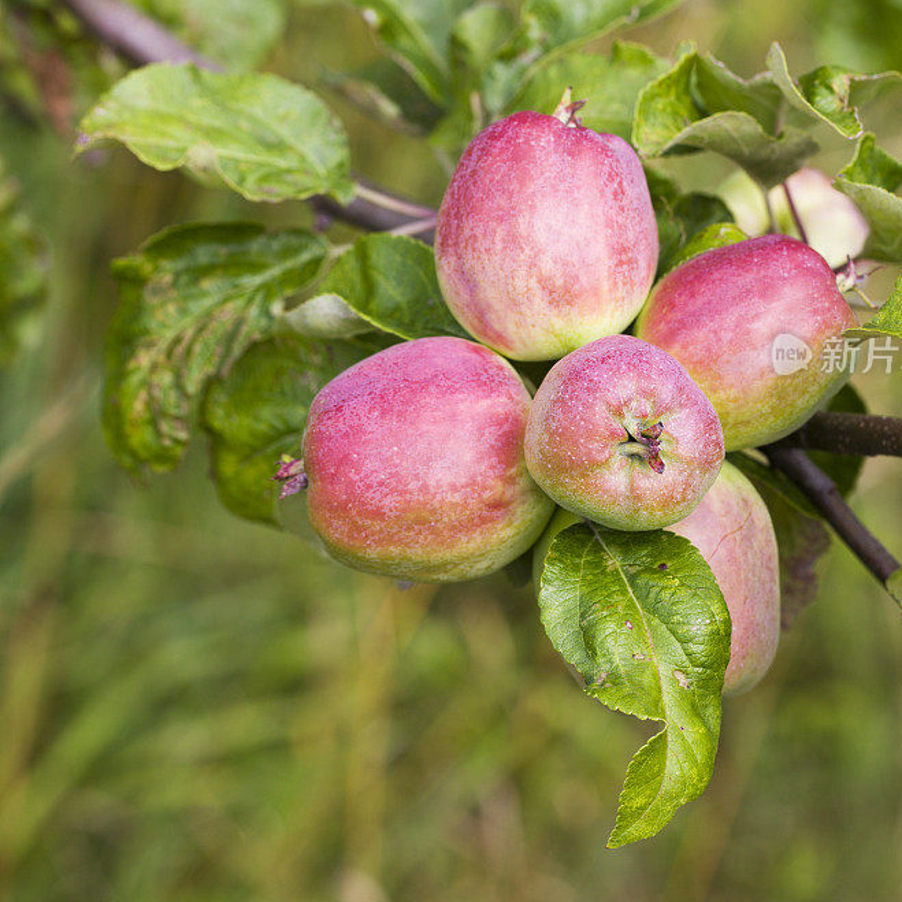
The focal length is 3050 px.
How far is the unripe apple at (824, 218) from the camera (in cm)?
74.0
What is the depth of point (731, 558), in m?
0.66
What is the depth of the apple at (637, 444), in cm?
62.5
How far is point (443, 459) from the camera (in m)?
0.64
